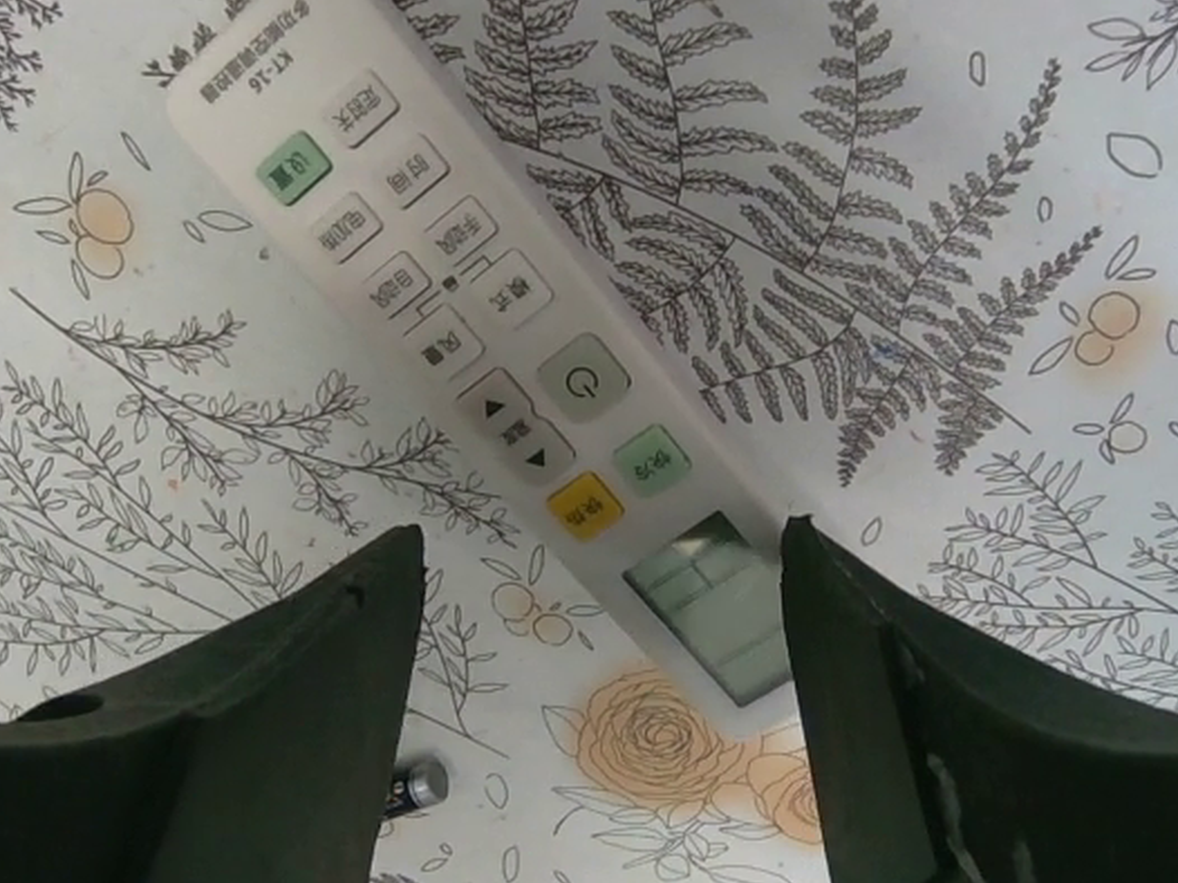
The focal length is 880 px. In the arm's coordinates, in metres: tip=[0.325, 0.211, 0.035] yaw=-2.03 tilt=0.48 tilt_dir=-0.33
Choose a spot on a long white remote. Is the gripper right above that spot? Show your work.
Long white remote: pixel (319, 106)
Going straight down, the gripper lands at: (603, 534)
Offset right in the picture ≈ -0.042 m
Offset up in the picture ≈ 0.069 m
Picture right, in the arm's axes = (cos(yaw), sin(yaw)) = (cos(-2.03), sin(-2.03)) = (-0.443, -0.896)
Picture up, in the arm's axes = (-sin(yaw), cos(yaw)) = (0.896, -0.443)
Move = offset right × picture right + offset up × picture up = -0.042 × (-0.443, -0.896) + 0.069 × (0.896, -0.443) = (0.080, 0.007) m
New position = tip + move = (0.325, 0.211) + (0.080, 0.007) = (0.405, 0.218) m
Length of the move = √(0.080² + 0.007²) = 0.080 m
Lined up (within 0.02 m)? 0.080 ≥ 0.02, so no
